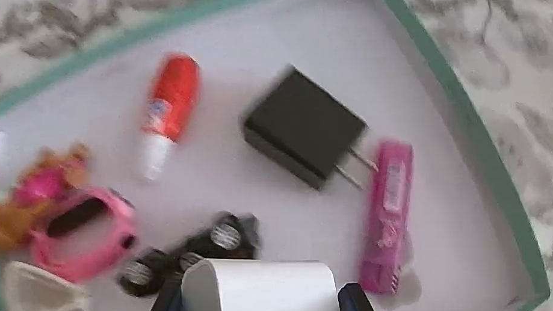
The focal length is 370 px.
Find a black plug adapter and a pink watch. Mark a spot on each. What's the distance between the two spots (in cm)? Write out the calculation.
Black plug adapter: at (305, 136), depth ≈ 17.3 cm
Pink watch: at (86, 232), depth ≈ 19.7 cm
Offset across the image ≈ 13.1 cm
Depth offset = 19.7 − 17.3 = 2.4 cm
Total distance = √(offset across the image² + depth offset²) = √(13.1² + 2.4²) = 13.3 cm
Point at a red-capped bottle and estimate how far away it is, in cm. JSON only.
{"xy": [169, 112], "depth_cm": 19.2}
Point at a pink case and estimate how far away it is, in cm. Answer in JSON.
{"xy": [390, 214], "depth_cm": 17.6}
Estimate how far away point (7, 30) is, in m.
0.260
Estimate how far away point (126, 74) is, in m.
0.224
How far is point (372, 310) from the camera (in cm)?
9.6
